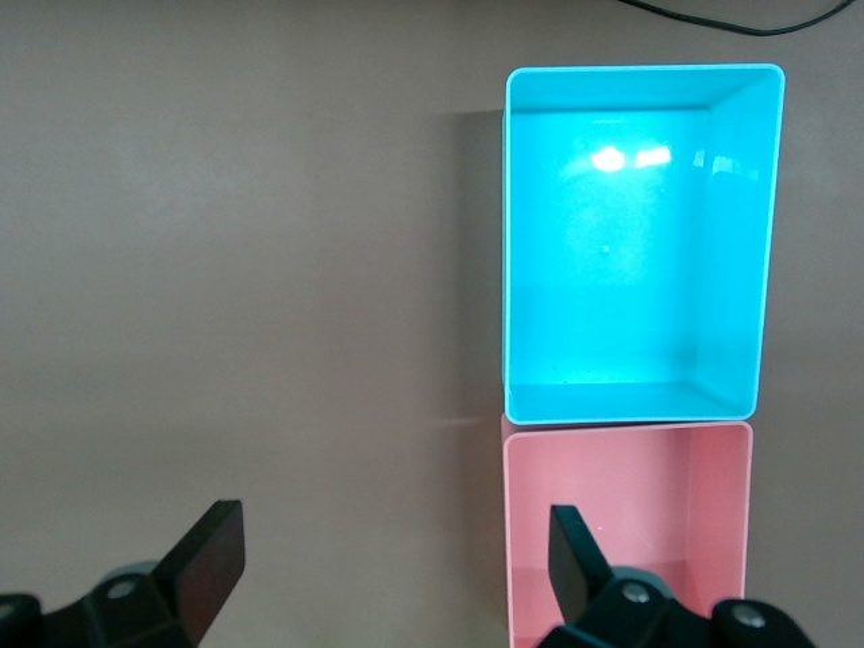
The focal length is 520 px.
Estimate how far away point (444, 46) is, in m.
0.540
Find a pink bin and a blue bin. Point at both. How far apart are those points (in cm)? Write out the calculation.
Pink bin: pixel (662, 492), depth ~ 61.1 cm
Blue bin: pixel (640, 169), depth ~ 55.7 cm
Gap across the image ~ 36.6 cm
Depth gap = 61.1 - 55.7 = 5.4 cm
Straight-line distance = sqrt(gap across the image**2 + depth gap**2) = sqrt(36.6**2 + 5.4**2) = 37.0 cm
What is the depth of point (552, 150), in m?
0.555
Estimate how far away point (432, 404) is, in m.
0.598
